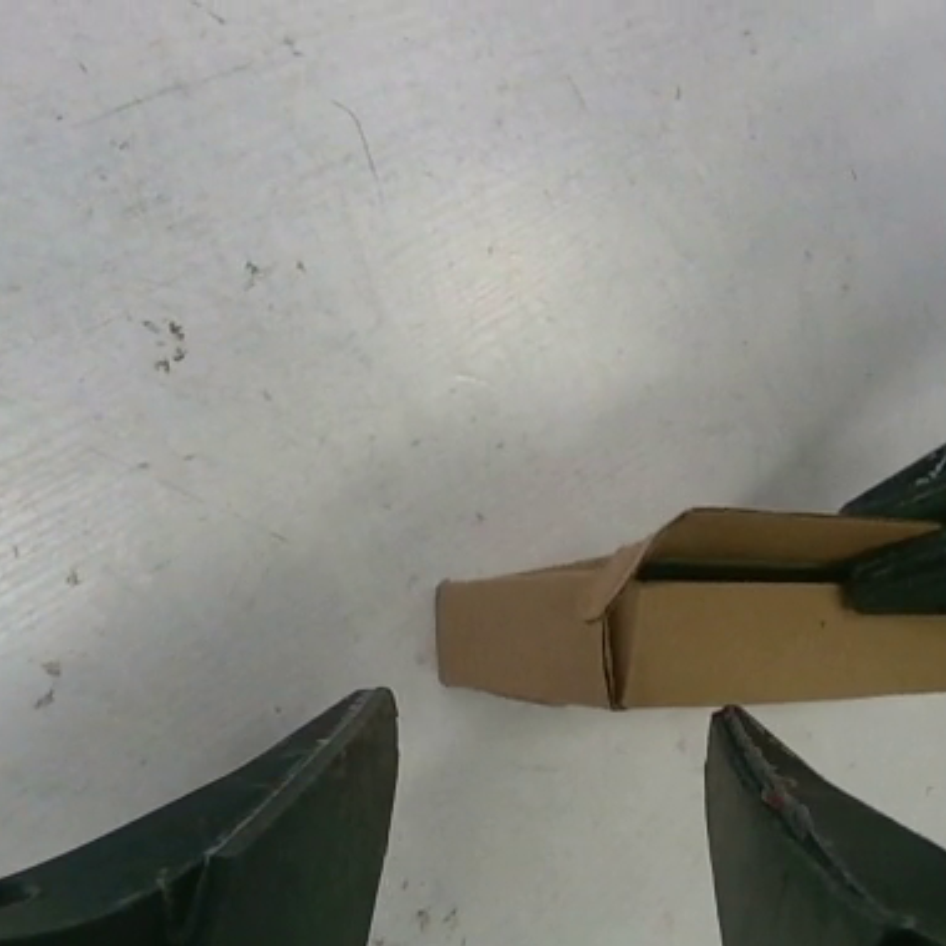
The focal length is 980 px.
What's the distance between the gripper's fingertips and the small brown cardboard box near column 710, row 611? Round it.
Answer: 5 centimeters
